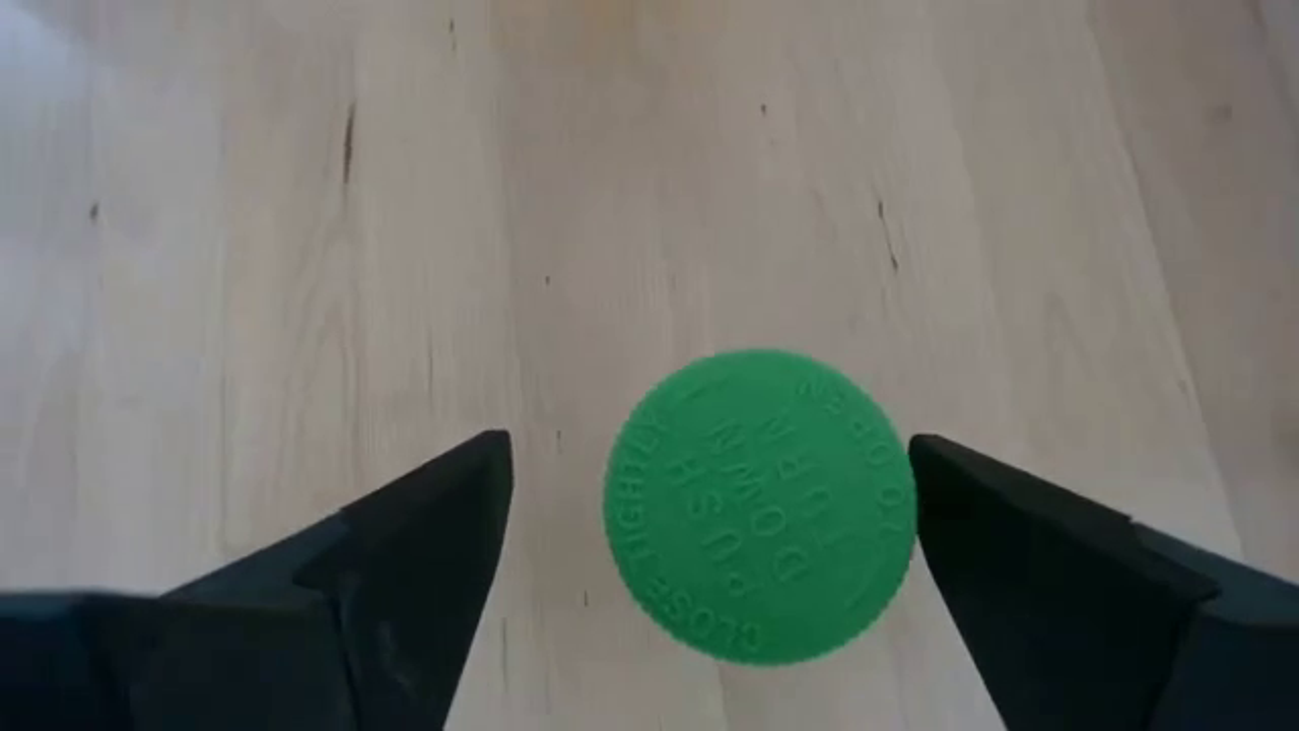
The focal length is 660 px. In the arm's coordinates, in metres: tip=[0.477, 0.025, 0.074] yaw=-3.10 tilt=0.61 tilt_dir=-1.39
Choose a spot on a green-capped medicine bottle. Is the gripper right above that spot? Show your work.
Green-capped medicine bottle: pixel (762, 504)
Where the gripper would land: (710, 470)
Gap right in the image: about 0.007 m
Gap up in the image: about -0.006 m
Image right, in the arm's axes = (cos(yaw), sin(yaw)) = (cos(-3.10), sin(-3.10)) = (-0.999, -0.042)
Image up, in the arm's axes = (-sin(yaw), cos(yaw)) = (0.042, -0.999)
Move = gap right * image right + gap up * image up = 0.007 * (-0.999, -0.042) + (-0.006) * (0.042, -0.999) = (-0.007, 0.006) m
New position = tip + move = (0.477, 0.025) + (-0.007, 0.006) = (0.470, 0.031) m
Length of the move = sqrt((-0.007)^2 + 0.006^2) = 0.009 m
Lined up (within 0.02 m)? 0.009 < 0.02, so yes
